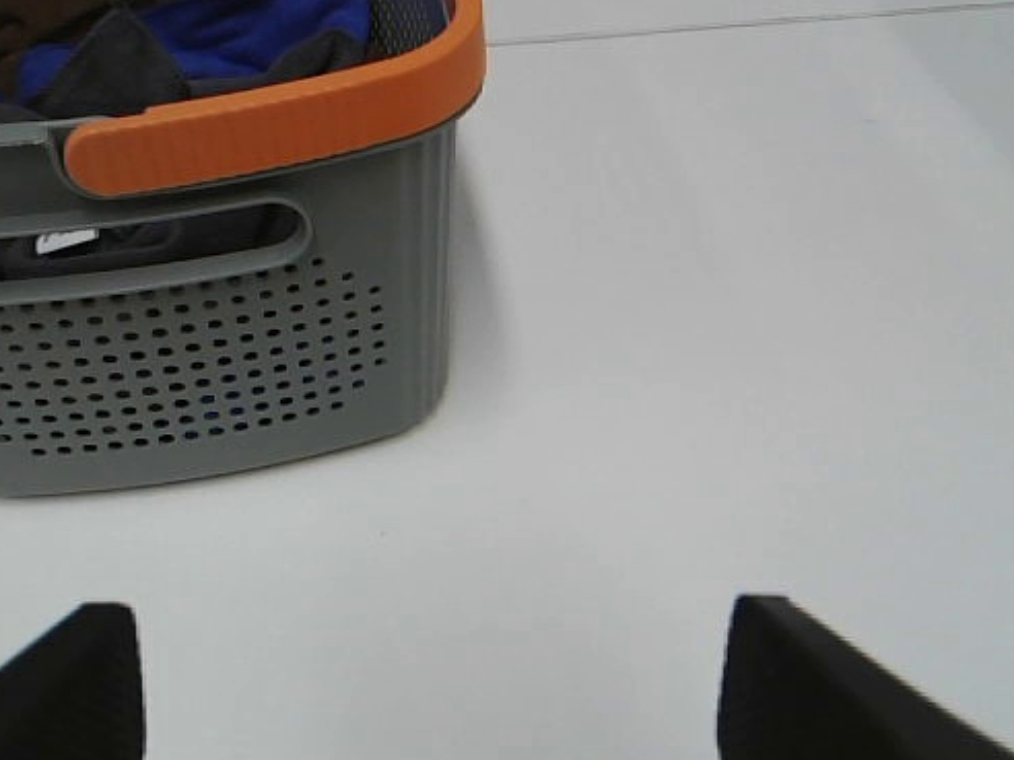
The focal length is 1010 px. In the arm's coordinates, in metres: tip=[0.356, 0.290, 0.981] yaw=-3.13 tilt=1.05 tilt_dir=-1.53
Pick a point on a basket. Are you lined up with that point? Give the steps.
Basket: at (188, 367)
Where the gripper would land, going straight down: below the image
Gap right in the image ≈ -0.097 m
Gap up in the image ≈ 0.210 m
Image right, in the arm's axes = (cos(yaw), sin(yaw)) = (cos(-3.13), sin(-3.13)) = (-1.000, -0.012)
Image up, in the arm's axes = (-sin(yaw), cos(yaw)) = (0.012, -1.000)
Move = gap right × image right + gap up × image up = -0.097 × (-1.000, -0.012) + 0.210 × (0.012, -1.000) = (0.100, -0.209) m
New position = tip + move = (0.356, 0.290) + (0.100, -0.209) = (0.456, 0.081) m
Distance to move = √(0.100² + (-0.209)²) = 0.232 m
Lined up (within 0.02 m)? 0.232 ≥ 0.02, so no
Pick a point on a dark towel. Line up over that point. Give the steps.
Dark towel: at (120, 62)
Where the gripper would land, going straight down: below the image
Gap right in the image ≈ -0.145 m
Gap up in the image ≈ 0.372 m
Image right, in the arm's axes = (cos(yaw), sin(yaw)) = (cos(-3.13), sin(-3.13)) = (-1.000, -0.012)
Image up, in the arm's axes = (-sin(yaw), cos(yaw)) = (0.012, -1.000)
Move = gap right × image right + gap up × image up = -0.145 × (-1.000, -0.012) + 0.372 × (0.012, -1.000) = (0.149, -0.370) m
New position = tip + move = (0.356, 0.290) + (0.149, -0.370) = (0.505, -0.080) m
Distance to move = √(0.149² + (-0.370)²) = 0.399 m
Lined up to begin with (within 0.02 m)? 0.399 ≥ 0.02, so no
